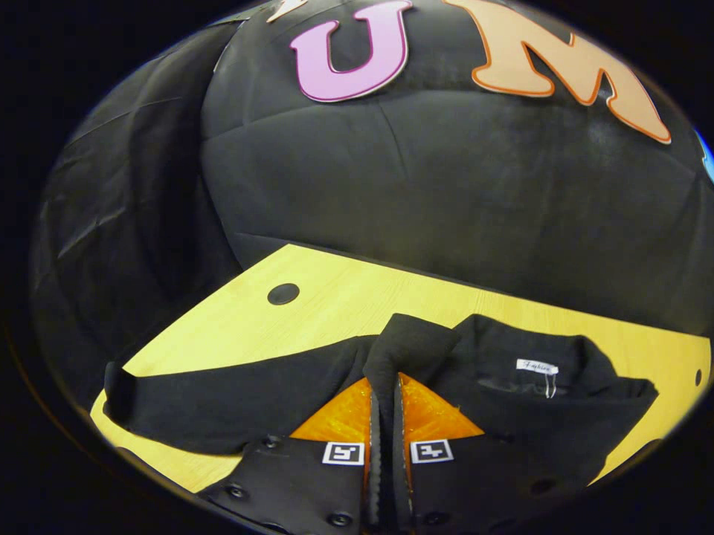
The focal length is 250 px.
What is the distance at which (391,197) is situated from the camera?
40.1cm

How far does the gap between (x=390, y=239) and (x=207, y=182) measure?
0.62 m

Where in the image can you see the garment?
(579, 424)

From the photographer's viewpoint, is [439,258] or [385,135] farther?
[439,258]

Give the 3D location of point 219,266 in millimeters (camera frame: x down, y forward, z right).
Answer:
(-17, 789, -500)

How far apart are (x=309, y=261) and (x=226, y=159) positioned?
402 millimetres

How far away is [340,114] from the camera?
35.3cm

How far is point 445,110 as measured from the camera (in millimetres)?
274

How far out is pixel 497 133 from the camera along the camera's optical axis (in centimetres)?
25.3

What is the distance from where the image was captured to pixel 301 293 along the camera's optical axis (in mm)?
386

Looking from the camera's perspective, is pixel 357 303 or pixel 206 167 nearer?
pixel 357 303

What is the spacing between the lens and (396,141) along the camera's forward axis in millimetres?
345

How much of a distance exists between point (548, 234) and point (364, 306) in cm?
30.0

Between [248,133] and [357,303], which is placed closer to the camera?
[357,303]

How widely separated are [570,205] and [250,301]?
53.0 cm

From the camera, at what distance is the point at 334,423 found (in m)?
0.08

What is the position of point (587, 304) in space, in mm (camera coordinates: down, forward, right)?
(58, 274, 387)

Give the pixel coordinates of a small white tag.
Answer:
(536, 366)

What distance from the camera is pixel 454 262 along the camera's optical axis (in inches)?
15.68
